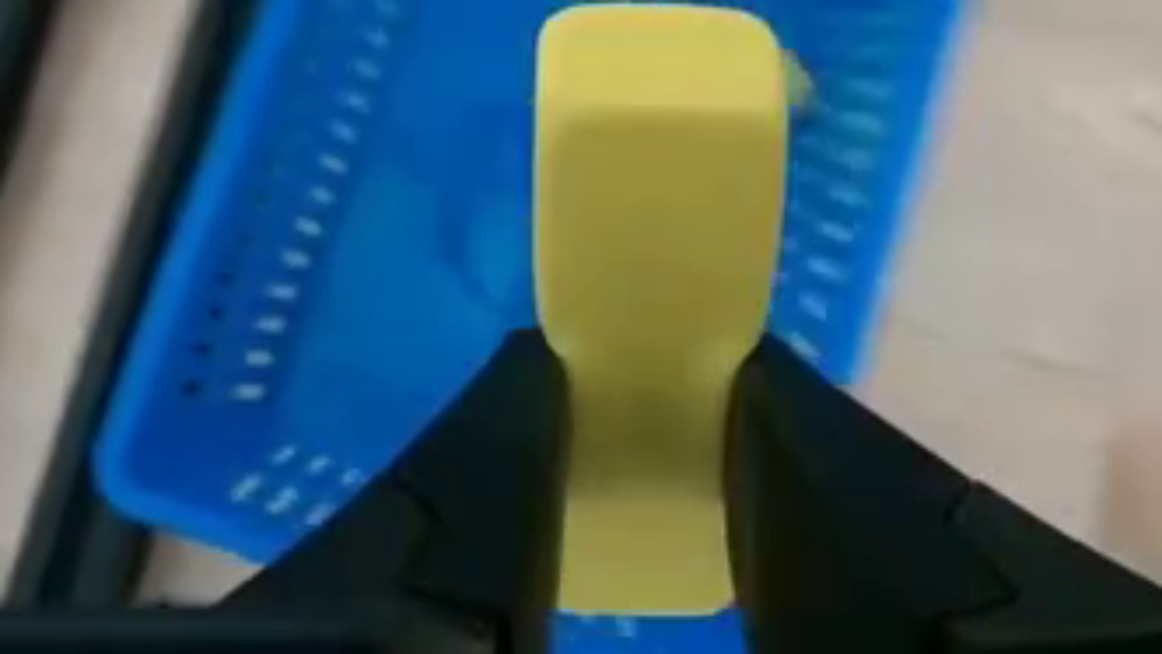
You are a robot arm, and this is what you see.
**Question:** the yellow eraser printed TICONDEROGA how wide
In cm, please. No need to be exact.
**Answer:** 2 centimetres

